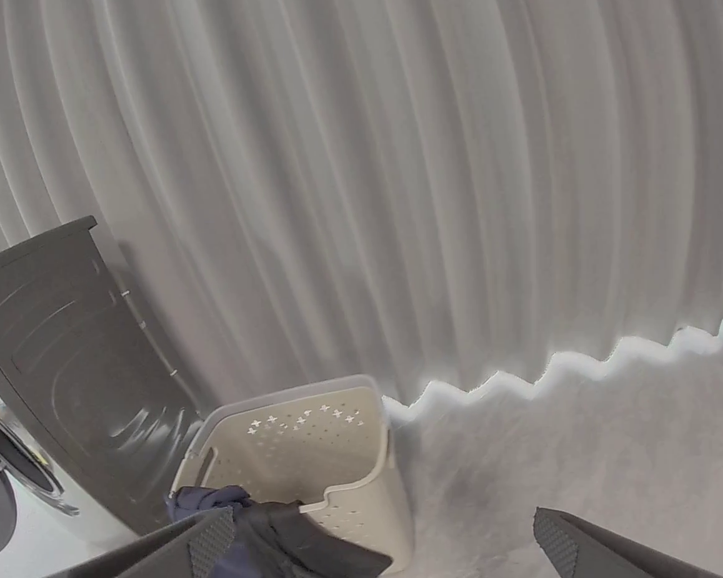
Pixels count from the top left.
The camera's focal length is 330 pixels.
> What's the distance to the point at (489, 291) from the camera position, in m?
Approximately 0.816 m.
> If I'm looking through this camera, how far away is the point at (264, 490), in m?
Approximately 0.653 m.
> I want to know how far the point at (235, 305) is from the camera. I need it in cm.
Approximately 87.4 cm.
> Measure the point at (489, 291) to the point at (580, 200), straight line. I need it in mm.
Approximately 329 mm.
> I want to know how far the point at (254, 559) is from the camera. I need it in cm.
Approximately 38.3 cm.
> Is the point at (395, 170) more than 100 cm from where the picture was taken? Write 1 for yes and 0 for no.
0
